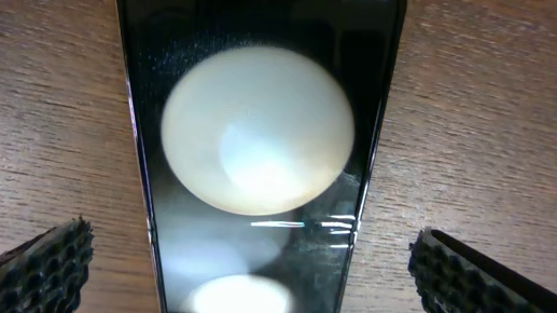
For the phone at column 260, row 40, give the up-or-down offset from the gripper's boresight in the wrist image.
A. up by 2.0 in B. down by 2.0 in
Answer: A.
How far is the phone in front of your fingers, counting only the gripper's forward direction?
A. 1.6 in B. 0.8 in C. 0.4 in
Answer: B.
